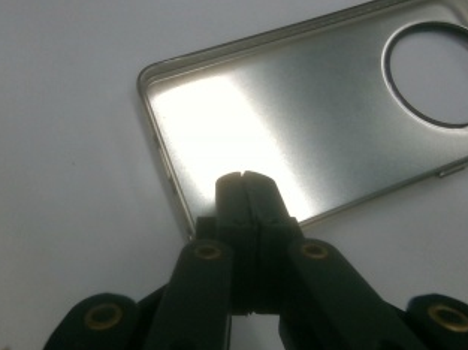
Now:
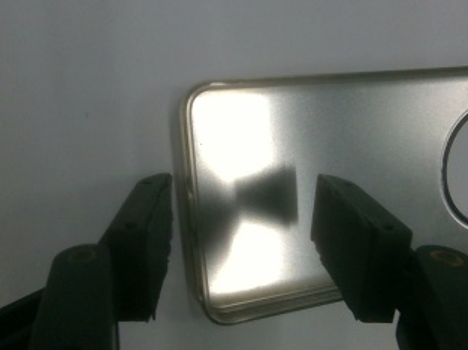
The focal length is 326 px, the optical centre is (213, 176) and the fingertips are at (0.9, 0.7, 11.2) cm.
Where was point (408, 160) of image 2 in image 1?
[355, 88]
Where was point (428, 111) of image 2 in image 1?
[354, 49]
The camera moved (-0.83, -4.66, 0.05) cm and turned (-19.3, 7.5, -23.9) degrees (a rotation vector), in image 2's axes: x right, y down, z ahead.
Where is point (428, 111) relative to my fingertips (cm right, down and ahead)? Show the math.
Same point in image 1: (354, 49)
Lens distortion: small
Without the rotation = (354, 49) rotated by (19.3, -7.5, 23.9) degrees = (393, -11)
Parallax in y = -11 - 111 = -122 px
Pixels from centre = -11 - 176 = -187 px
Depth = (focal length × move down - pixels from centre × move ahead) / parallax = (326 × (-4.66) - (-187) × 0.05) / (-122) = (-1519.16 - (-9.35)) / (-122) = -1509.81 / (-122) = 12.4 cm
Right of the camera = (x - centre x) × depth / focal length = (428 - 213) × 12.4 / 326 = 8.2 cm
Down from the camera = (y - centre y) × depth / focal length = (111 - 176) × 12.4 / 326 = -2.5 cm
Offset = (right, down, depth) - fingertips = (8.2, -2.5, 12.4) - (0.9, 0.7, 11.2) = (7.3, -3.2, 1.2) cm
Between the fingers? no
